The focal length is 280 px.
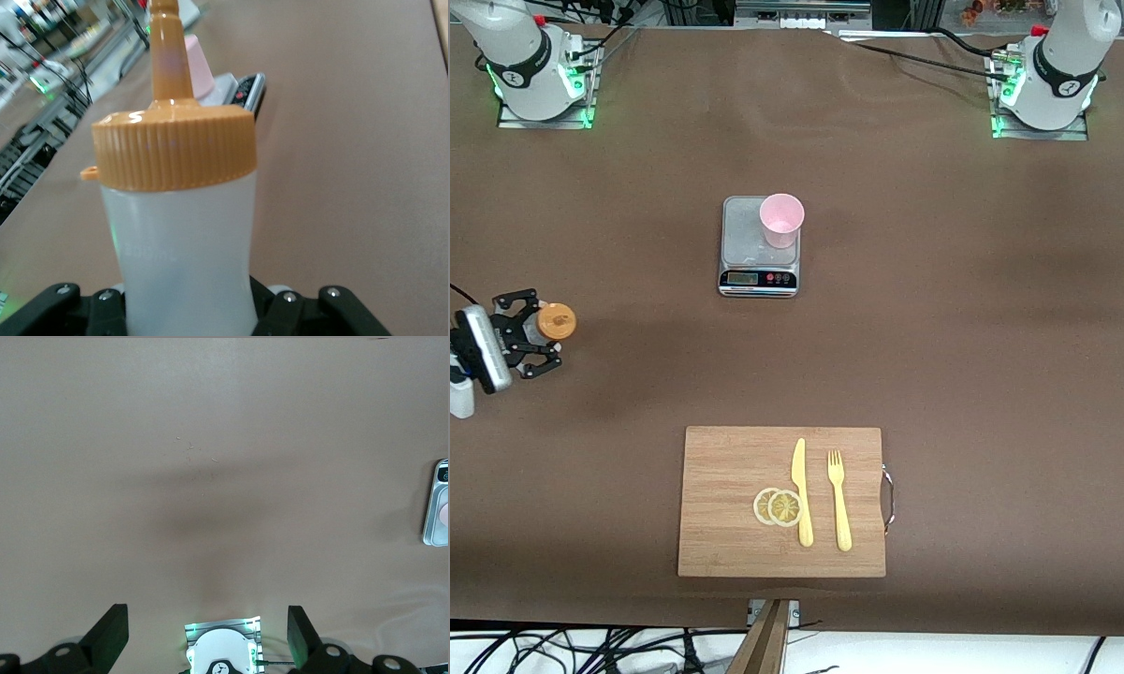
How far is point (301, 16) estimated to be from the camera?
0.58 m

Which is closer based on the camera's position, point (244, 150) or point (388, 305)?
point (244, 150)

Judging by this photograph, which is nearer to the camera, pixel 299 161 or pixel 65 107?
pixel 299 161

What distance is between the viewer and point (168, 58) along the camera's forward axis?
3.33 inches

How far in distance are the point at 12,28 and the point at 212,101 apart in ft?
5.03

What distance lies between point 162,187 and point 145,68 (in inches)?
35.12

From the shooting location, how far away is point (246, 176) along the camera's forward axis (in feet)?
0.27

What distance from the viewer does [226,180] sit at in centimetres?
7.8

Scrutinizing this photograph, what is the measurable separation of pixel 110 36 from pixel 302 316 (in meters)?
2.00

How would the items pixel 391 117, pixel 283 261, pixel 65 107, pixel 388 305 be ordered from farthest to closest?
pixel 65 107, pixel 391 117, pixel 283 261, pixel 388 305

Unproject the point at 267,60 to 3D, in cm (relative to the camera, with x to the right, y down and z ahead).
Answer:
(8.5, -20.9, 53.4)

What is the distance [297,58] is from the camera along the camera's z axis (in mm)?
485

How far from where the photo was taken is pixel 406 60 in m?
0.36

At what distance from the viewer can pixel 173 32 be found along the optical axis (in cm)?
8.5

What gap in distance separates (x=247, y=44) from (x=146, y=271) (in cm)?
63.0

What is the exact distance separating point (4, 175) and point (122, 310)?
150.5cm

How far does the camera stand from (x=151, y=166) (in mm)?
72

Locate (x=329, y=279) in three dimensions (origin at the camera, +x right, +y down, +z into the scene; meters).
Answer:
(0.093, 0.098, 0.239)

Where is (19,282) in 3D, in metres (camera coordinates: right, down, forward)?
(-0.352, 0.199, 0.469)

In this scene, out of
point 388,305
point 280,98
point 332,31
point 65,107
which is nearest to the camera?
point 388,305

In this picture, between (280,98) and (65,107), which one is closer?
(280,98)

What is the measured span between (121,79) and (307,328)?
3.257 feet

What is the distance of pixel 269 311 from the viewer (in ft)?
0.34
